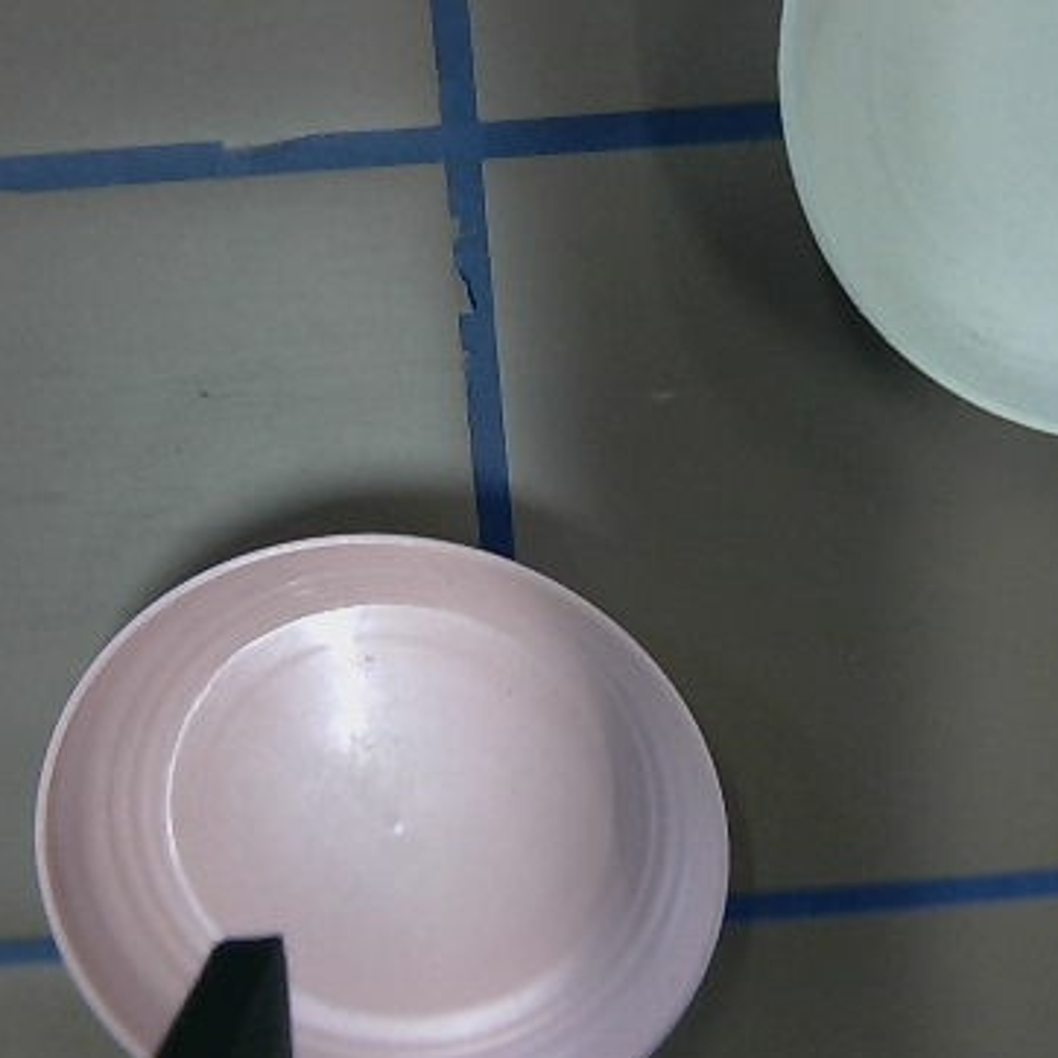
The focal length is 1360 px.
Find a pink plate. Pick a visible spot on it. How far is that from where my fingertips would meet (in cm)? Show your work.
Where the fingertips would meet: pixel (694, 959), depth ≈ 16.0 cm
Pink plate: pixel (384, 752), depth ≈ 41.6 cm
Forward = object depth - fingertip depth = 41.6 - 16.0 = 25.6 cm
Right of the fingertips ≈ -7.5 cm
Down from the fingertips ≈ 2.8 cm
Straight-line distance = √(forward² + right² + down²) = √(25.6² + (-7.5)² + 2.8²) = 26.8 cm
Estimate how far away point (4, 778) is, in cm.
42.1
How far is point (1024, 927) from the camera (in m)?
0.434
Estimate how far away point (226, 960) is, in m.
0.139
